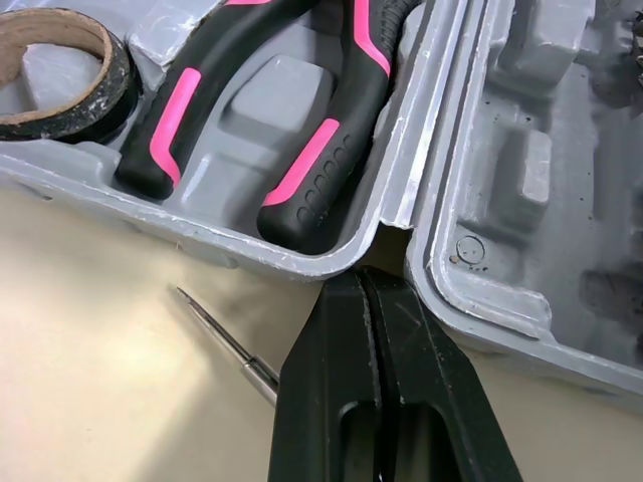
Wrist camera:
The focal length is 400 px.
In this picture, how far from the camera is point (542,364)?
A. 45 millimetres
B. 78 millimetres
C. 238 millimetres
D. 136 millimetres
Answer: B
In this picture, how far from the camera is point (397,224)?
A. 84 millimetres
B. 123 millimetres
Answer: A
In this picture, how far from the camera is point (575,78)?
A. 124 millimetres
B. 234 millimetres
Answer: A
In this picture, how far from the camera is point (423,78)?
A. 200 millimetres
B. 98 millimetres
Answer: B
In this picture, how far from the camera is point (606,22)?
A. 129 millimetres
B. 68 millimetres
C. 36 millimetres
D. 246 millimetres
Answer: A
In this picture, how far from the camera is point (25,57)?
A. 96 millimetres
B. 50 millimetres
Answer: A
